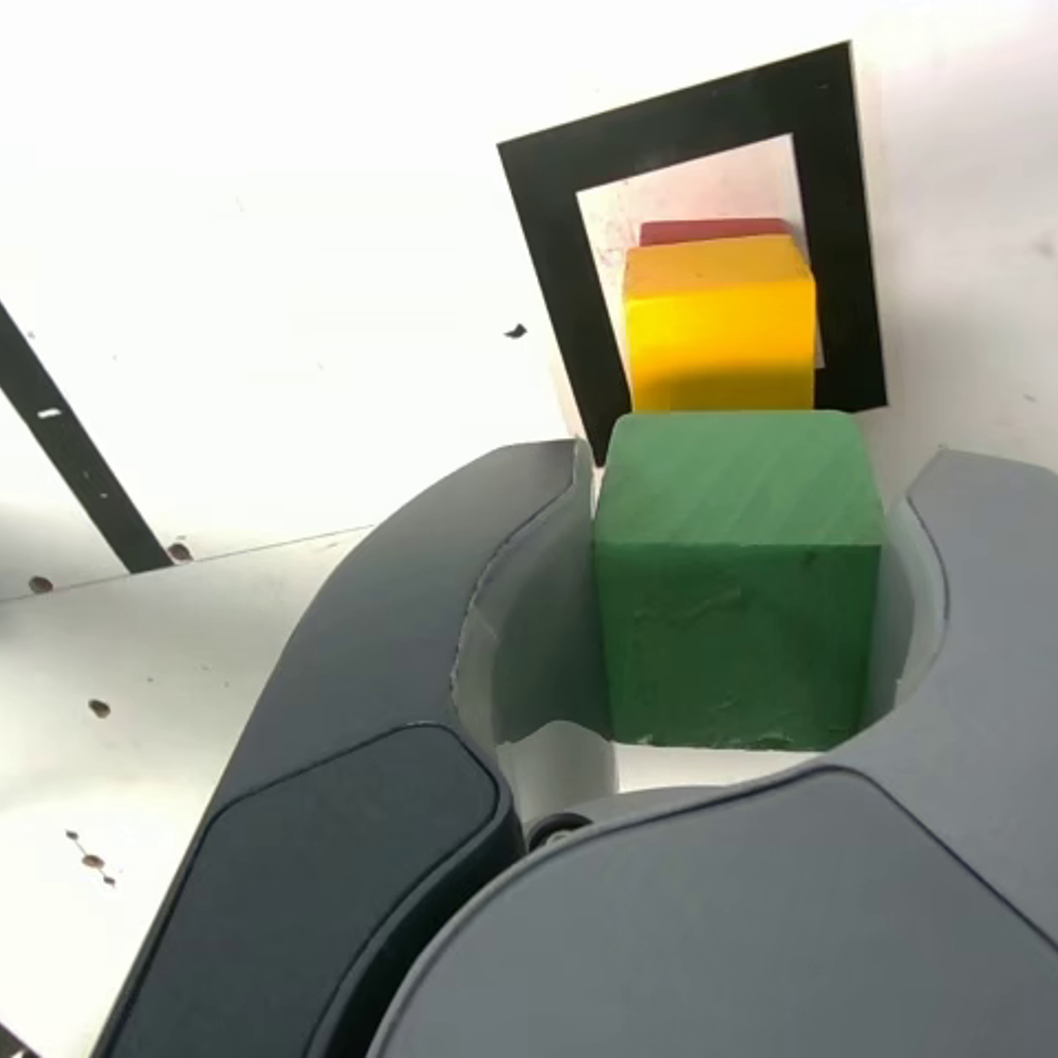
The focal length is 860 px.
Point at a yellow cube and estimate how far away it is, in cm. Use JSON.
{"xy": [719, 309], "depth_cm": 17.9}
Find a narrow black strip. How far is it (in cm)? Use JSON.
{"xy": [122, 512], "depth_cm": 31.7}
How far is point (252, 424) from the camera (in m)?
0.293
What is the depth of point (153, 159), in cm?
24.8
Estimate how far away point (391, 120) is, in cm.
23.9
